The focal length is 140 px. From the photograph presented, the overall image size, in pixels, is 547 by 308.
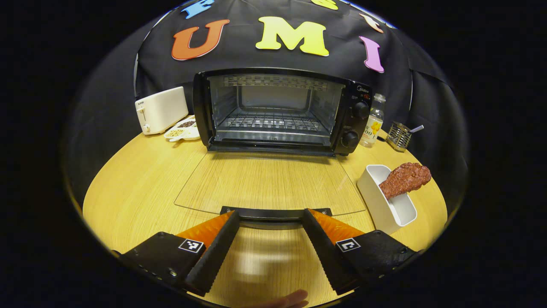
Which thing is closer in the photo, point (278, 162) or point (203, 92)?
point (203, 92)

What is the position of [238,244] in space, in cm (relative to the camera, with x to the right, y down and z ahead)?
(-4.2, 12.4, 13.2)

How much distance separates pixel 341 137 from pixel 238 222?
244 mm

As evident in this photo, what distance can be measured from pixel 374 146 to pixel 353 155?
0.14 meters

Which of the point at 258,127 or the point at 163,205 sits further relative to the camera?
the point at 258,127

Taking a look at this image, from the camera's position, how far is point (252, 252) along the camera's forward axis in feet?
0.41

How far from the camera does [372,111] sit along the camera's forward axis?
11.12 inches

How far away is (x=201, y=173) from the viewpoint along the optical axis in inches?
9.17

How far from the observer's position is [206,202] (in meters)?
0.18

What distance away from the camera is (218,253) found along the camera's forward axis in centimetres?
7.1

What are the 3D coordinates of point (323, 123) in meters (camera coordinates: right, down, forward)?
(0.121, -0.085, 0.295)

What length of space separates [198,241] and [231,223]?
4.5 cm

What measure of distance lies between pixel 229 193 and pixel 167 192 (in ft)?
0.40

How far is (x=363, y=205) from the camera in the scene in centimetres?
18.0

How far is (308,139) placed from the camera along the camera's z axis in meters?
0.27

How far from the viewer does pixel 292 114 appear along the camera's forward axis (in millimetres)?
383

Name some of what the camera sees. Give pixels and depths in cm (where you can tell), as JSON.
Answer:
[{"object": "clear glass door", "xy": [269, 182]}, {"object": "smooth white plastic tray", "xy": [386, 205]}, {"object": "wooden table", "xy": [141, 188]}, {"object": "glossy black oven", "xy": [282, 111], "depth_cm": 40.2}]
